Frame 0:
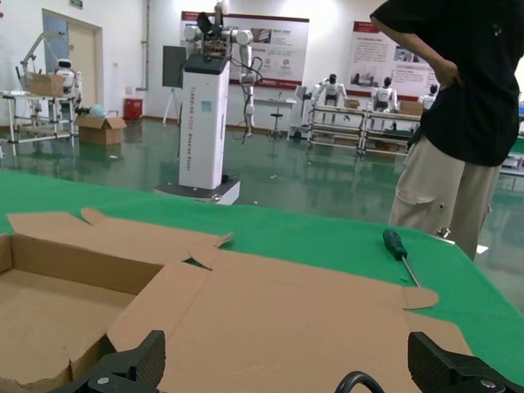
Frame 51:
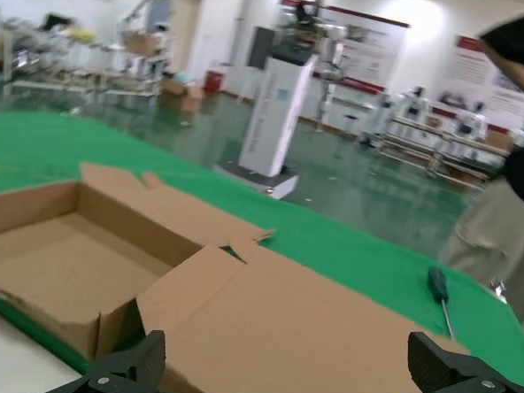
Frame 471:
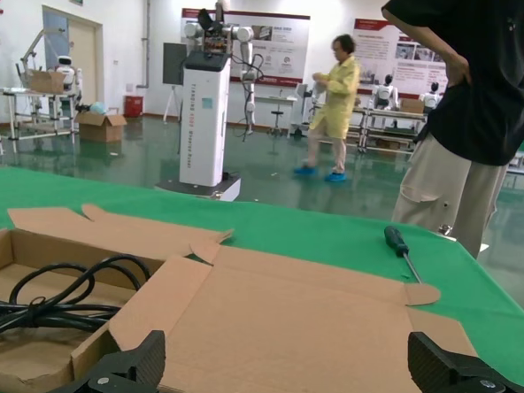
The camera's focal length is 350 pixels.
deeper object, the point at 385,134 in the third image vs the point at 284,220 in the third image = point at 385,134 in the third image
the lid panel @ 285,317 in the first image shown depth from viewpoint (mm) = 363
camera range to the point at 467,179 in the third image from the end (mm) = 1195
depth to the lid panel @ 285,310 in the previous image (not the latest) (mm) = 382
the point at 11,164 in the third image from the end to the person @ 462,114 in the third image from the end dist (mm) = 4268
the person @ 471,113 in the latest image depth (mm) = 1134
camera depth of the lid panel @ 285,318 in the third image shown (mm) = 353
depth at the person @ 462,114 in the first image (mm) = 1099
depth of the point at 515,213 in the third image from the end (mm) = 3731
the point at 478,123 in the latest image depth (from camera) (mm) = 1132
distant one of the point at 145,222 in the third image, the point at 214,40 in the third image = point at 214,40 in the third image
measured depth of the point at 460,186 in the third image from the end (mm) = 1215
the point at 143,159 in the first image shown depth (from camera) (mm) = 4491
